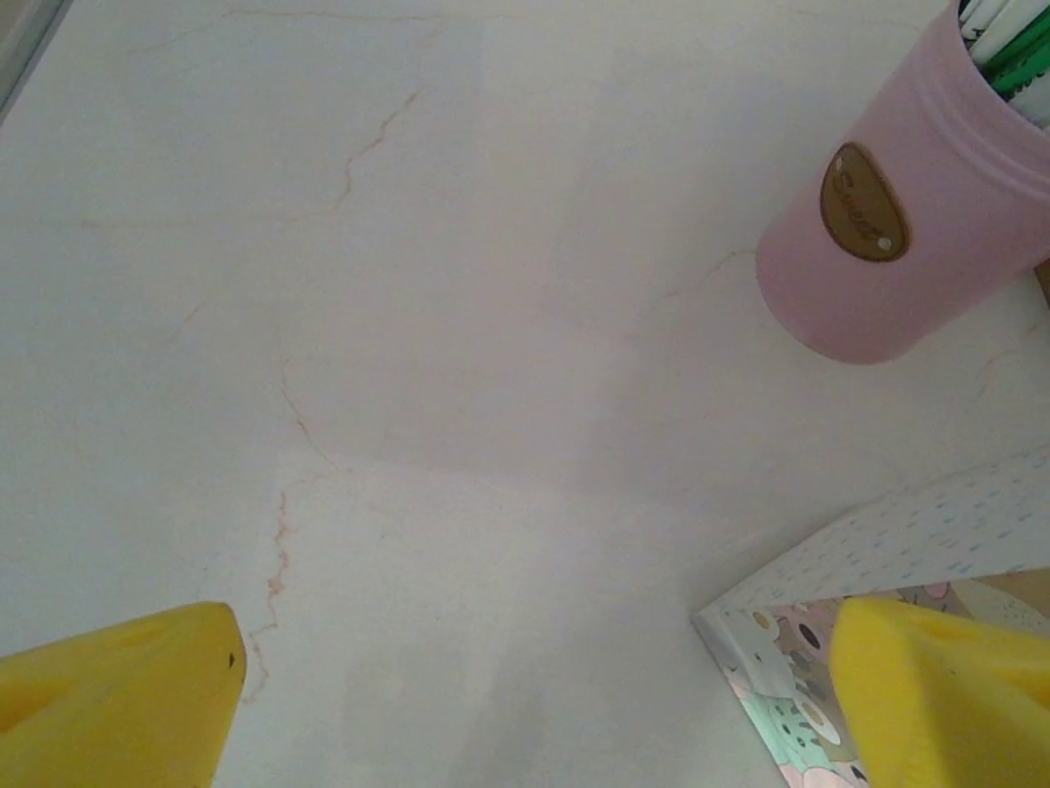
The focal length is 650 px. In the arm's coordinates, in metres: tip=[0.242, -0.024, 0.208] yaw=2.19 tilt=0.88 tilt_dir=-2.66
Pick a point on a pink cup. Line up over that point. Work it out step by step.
Pink cup: pixel (894, 230)
Where the gripper would land: (463, 664)
Offset right in the image ≈ 0.171 m
Offset up in the image ≈ 0.166 m
Image right, in the arm's axes = (cos(yaw), sin(yaw)) = (cos(2.19), sin(2.19)) = (-0.580, 0.814)
Image up, in the arm's axes = (-sin(yaw), cos(yaw)) = (-0.814, -0.580)
Move = offset right × image right + offset up × image up = 0.171 × (-0.580, 0.814) + 0.166 × (-0.814, -0.580) = (-0.234, 0.043) m
Target = tip + move = (0.242, -0.024) + (-0.234, 0.043) = (0.008, 0.019) m
Distance to move = √((-0.234)² + 0.043²) = 0.238 m
Lined up already (within 0.02 m)? 0.238 ≥ 0.02, so no
